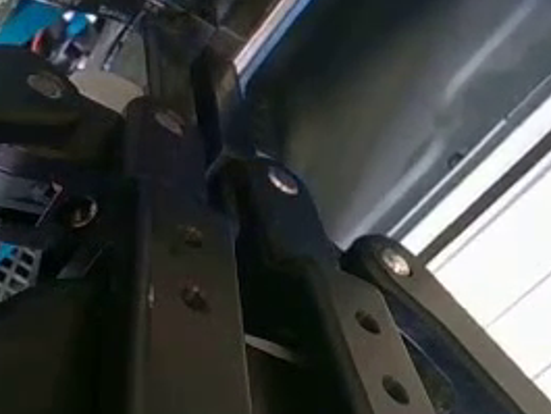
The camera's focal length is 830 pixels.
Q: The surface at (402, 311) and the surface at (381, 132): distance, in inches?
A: Approximately 4.0in.
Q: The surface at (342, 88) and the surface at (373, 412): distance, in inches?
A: Approximately 7.0in.
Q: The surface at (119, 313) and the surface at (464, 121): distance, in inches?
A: Approximately 4.4in.
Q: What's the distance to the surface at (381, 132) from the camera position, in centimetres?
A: The camera is 21.2cm from the surface at (381, 132).
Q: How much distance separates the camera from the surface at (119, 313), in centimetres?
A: Somewhere near 8.4cm.
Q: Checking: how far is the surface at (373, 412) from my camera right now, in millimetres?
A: Maybe 84mm.
